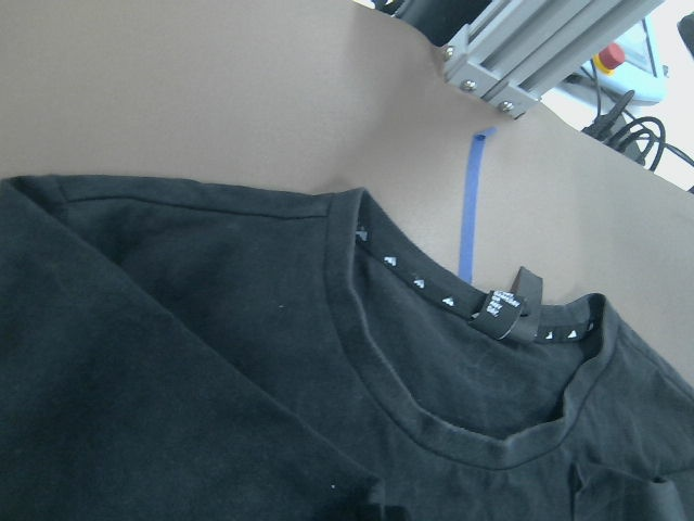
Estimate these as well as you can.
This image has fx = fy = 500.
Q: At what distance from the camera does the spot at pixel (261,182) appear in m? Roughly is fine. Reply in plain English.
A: About 0.25 m.
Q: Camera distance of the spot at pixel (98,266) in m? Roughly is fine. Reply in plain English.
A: Roughly 0.20 m.
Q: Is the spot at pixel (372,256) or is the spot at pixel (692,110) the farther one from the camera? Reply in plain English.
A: Looks like the spot at pixel (692,110).
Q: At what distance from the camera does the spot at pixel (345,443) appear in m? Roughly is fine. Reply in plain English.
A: Approximately 0.23 m.
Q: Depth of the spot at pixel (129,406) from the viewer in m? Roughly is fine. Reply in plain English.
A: Somewhere near 0.19 m.
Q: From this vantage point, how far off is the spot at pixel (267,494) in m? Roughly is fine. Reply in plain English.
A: 0.20 m from the camera.
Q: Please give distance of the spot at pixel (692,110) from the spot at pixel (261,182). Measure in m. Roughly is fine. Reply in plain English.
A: Around 0.72 m, point to point.
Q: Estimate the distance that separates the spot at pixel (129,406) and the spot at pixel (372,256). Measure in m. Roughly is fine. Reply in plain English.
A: I get 0.14 m.
